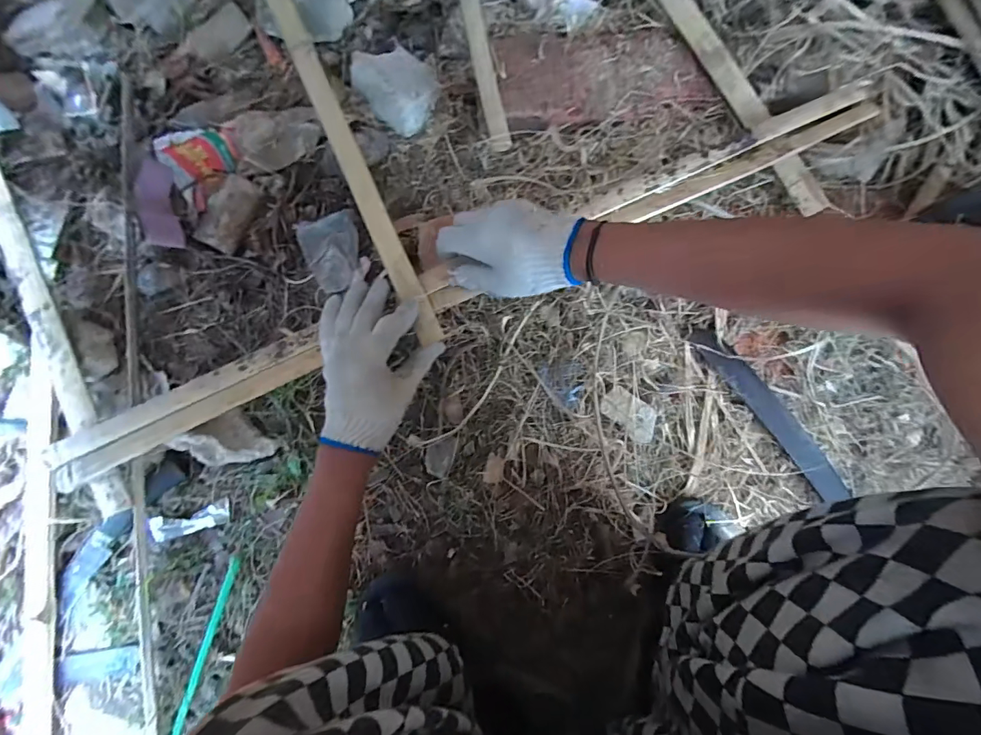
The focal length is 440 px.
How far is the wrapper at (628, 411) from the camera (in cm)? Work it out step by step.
Edge pixels: (605, 394), (653, 437)
Actual span ~ 7.6 cm
Apparent span = sqrt((653 - 605)**2 + (437 - 394)**2) = 64 px
Depth = focal length * actual span / apparent span = 440 * 7.6 / 64 = 52.2 cm
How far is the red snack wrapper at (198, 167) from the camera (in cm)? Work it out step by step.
Edge pixels: (155, 139), (204, 210)
Actual span ~ 11.1 cm
Apparent span = sqrt((204 - 155)**2 + (210 - 139)**2) = 86 px
Depth = focal length * actual span / apparent span = 440 * 11.1 / 86 = 56.8 cm
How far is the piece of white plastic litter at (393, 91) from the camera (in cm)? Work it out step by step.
Edge pixels: (400, 46), (399, 135)
Actual span ~ 11.7 cm
Apparent span = sqrt((400 - 399)**2 + (135 - 46)**2) = 89 px
Depth = focal length * actual span / apparent span = 440 * 11.7 / 89 = 57.8 cm
